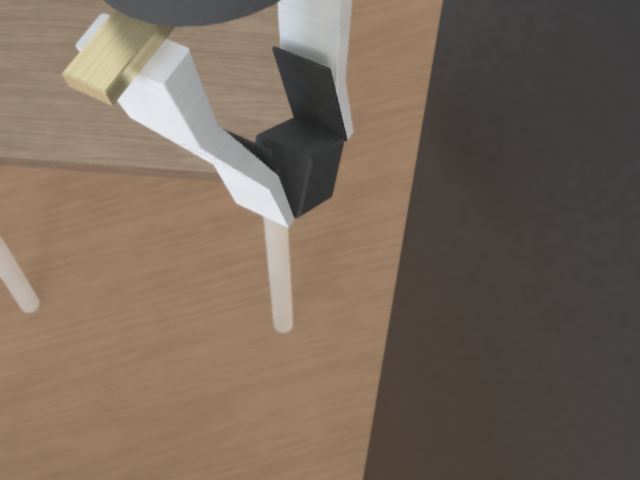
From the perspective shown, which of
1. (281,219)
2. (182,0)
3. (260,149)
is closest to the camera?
(182,0)

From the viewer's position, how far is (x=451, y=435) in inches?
16.56

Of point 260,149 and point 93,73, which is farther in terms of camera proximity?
point 260,149

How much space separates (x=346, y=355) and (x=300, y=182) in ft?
3.698

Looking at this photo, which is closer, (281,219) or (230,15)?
(230,15)

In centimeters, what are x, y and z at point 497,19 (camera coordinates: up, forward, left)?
(5.5, 24.8, -4.4)

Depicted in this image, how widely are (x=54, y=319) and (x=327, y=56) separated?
48.48 inches

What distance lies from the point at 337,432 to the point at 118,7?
3.963 ft

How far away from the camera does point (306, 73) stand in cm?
33.7

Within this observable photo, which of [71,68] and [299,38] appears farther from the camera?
[299,38]

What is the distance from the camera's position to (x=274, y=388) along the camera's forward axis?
143.5 cm

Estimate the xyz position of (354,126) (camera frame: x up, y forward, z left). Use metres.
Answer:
(0.186, 1.644, -0.057)

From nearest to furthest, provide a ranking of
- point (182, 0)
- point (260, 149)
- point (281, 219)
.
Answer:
point (182, 0), point (260, 149), point (281, 219)

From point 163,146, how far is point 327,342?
0.496 m

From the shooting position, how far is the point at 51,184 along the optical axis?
1590mm

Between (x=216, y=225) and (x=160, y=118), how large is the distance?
1.293 metres

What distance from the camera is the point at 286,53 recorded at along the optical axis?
1.095 feet

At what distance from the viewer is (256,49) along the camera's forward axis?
114.0 centimetres

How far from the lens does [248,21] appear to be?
1.159 metres

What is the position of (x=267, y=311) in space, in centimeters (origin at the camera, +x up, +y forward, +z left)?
(-10.6, 149.1, 7.8)

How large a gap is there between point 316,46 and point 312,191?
5.2 cm

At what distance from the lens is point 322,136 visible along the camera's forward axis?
0.359 m

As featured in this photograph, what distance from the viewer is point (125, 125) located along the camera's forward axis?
1092mm
